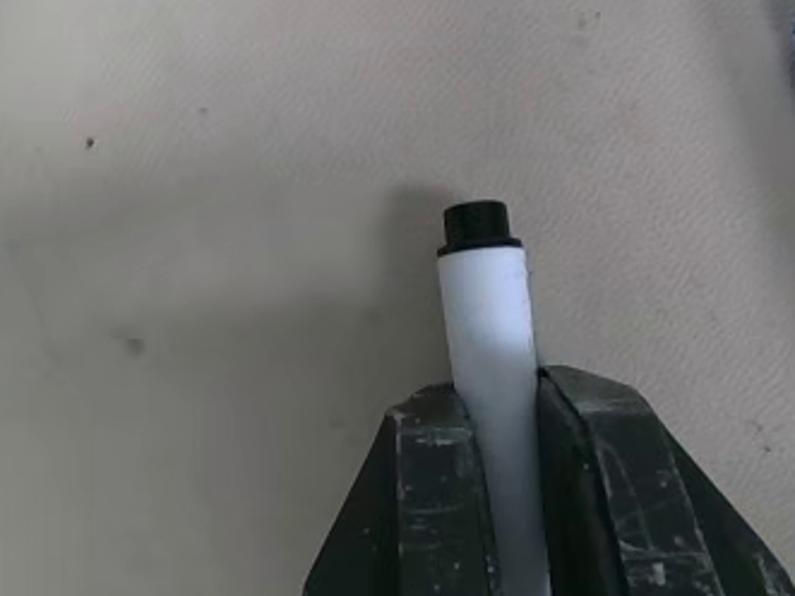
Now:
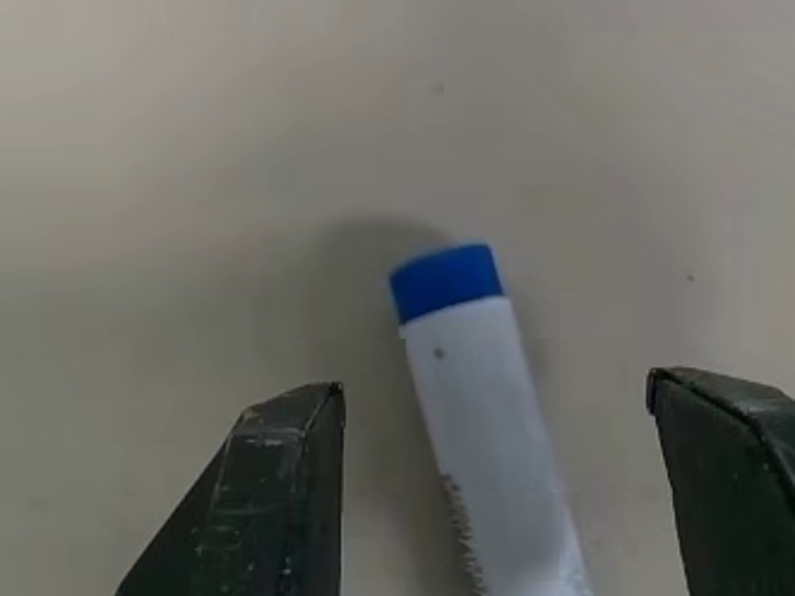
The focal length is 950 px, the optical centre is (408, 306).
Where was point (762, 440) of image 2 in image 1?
on the gripper
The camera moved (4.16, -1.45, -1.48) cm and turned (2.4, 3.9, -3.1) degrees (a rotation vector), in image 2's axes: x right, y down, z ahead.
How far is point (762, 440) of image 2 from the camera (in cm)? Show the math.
In image 1: it moves with the camera, so can't triangulate
Estimated depth ≈ 8.0 cm
